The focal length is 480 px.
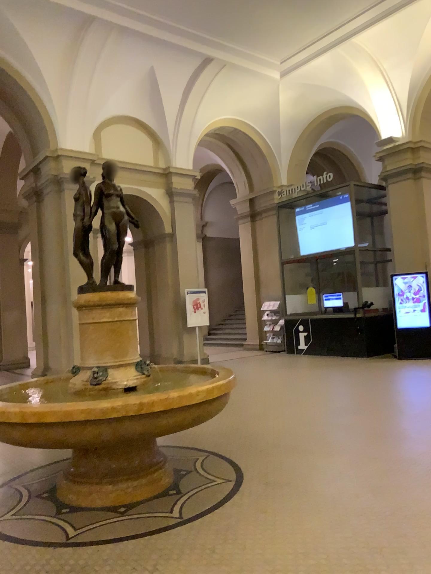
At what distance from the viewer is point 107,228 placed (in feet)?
12.2

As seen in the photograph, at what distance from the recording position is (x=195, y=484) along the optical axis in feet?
11.6

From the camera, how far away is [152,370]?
13.3ft

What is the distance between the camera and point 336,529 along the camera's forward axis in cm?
270

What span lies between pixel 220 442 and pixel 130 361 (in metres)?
1.37

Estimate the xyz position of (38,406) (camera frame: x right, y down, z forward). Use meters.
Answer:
(-1.07, 0.76, 2.89)

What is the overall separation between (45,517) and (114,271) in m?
1.78

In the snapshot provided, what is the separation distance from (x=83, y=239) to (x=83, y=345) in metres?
0.83

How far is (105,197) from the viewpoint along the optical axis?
3.74 meters

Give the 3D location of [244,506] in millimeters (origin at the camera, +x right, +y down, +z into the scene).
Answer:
(196, 1469, 3092)

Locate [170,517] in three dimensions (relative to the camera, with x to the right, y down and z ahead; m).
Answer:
(-0.28, 1.49, 3.00)

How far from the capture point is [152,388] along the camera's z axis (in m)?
3.34

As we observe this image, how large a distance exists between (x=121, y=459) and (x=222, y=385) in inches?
37.1

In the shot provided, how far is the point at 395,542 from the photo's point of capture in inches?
99.6

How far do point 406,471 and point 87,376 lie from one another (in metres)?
2.46

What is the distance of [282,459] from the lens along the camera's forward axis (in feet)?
12.9

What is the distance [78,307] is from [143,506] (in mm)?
1490

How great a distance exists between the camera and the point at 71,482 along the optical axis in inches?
134
